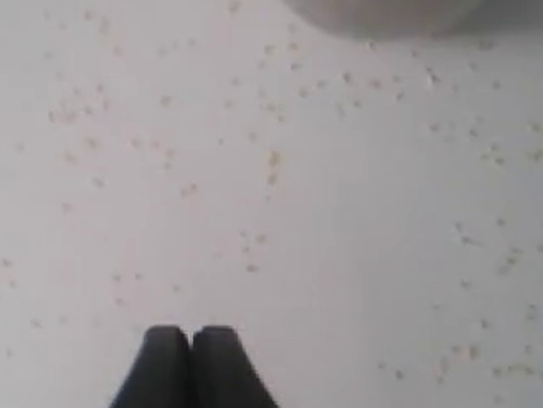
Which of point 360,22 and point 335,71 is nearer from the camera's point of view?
point 360,22

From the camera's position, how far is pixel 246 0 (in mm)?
242

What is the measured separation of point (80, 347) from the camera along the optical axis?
0.228 meters

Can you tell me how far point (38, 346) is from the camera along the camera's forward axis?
8.97 inches

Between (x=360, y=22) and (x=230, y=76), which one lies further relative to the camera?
(x=230, y=76)

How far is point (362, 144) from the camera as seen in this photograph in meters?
0.237

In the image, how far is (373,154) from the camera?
9.31 inches

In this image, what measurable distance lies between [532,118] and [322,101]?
0.190 ft

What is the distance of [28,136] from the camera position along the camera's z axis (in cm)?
23.6

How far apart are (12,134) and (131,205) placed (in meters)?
0.042

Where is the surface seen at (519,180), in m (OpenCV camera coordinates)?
(0.068, -0.007, 0.236)

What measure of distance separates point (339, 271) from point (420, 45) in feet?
0.230

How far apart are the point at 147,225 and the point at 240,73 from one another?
0.172ft

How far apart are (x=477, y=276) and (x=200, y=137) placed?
86 mm

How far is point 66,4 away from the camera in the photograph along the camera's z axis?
24.2cm

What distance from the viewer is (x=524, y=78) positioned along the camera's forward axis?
24.0cm

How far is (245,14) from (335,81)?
0.111 ft

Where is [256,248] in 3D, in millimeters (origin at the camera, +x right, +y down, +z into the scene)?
(-4, 13, 232)

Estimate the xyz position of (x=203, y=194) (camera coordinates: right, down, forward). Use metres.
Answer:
(-0.020, -0.003, 0.234)

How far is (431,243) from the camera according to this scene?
0.764ft
